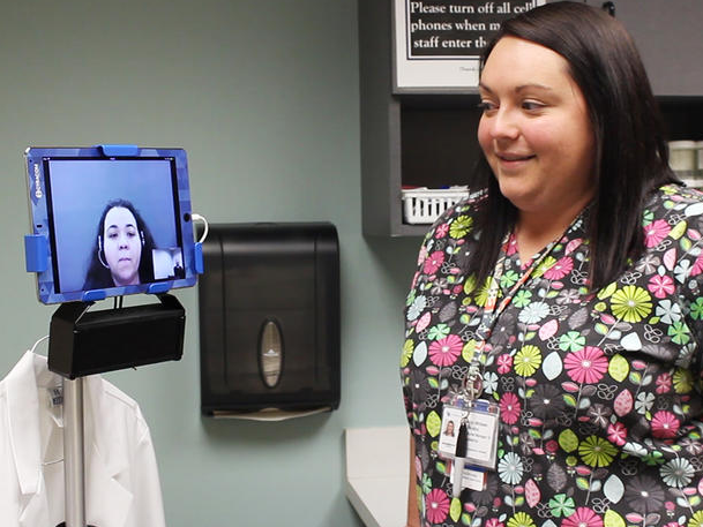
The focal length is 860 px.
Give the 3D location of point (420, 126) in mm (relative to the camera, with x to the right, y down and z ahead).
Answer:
(162, -322, 2022)

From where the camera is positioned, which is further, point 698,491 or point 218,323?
point 218,323

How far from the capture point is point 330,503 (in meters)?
2.09

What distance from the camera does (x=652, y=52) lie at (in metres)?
1.81

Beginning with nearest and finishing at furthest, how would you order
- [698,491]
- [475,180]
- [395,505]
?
1. [698,491]
2. [475,180]
3. [395,505]

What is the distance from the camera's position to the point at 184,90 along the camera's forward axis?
196 centimetres

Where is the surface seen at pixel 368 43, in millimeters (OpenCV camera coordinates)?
(39, -494, 1933)

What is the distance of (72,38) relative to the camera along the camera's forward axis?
1.90m

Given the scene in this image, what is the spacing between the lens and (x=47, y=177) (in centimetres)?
104

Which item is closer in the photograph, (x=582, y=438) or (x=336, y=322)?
(x=582, y=438)

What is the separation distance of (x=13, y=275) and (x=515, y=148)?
1292mm

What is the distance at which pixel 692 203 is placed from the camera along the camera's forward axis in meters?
1.04

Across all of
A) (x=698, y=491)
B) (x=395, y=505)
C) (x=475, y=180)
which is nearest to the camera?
(x=698, y=491)

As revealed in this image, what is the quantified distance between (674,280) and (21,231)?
1.43 metres

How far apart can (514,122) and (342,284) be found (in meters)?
1.07

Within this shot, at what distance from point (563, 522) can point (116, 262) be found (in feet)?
2.10

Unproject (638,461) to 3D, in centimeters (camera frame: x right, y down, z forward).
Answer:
(34, 23, 101)

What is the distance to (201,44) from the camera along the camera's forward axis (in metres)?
1.96

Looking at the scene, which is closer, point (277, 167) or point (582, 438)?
point (582, 438)

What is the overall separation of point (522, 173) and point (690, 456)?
1.27 feet

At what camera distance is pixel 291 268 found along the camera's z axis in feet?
6.36

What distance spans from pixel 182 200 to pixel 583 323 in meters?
0.56

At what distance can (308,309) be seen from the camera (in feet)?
6.42
